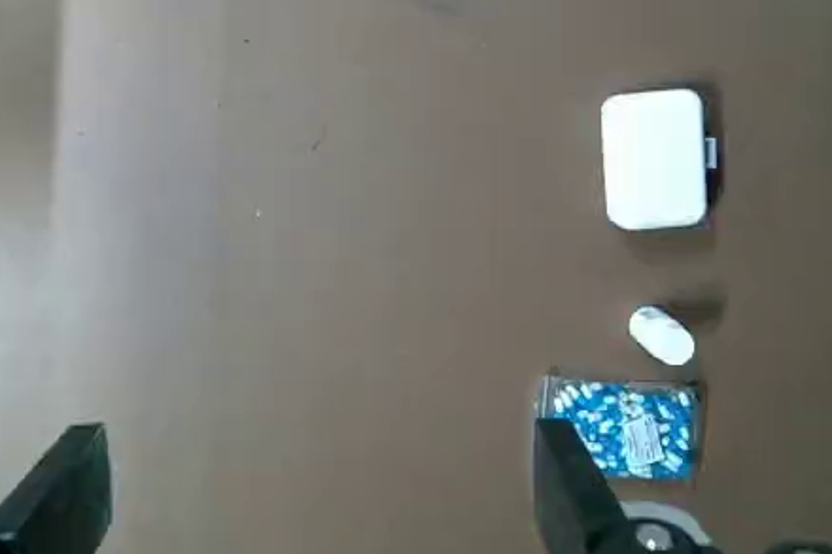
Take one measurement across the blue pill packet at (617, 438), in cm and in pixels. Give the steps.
True size: about 8.2 cm
Edges: (615, 477), (621, 383)
Size in the image = sqrt((621 - 615)^2 + (477 - 383)^2) = 94 px
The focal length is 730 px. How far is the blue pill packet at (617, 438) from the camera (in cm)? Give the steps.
Distance from the camera = focal length * true size / size in the image = 730 * 8.2 / 94 = 63.7 cm
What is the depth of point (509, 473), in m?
0.637
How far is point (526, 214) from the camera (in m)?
0.612
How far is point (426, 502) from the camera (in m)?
0.638
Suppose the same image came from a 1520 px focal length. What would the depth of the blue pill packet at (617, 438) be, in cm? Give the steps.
Distance from the camera = focal length * true size / size in the image = 1520 * 8.2 / 94 = 132.6 cm
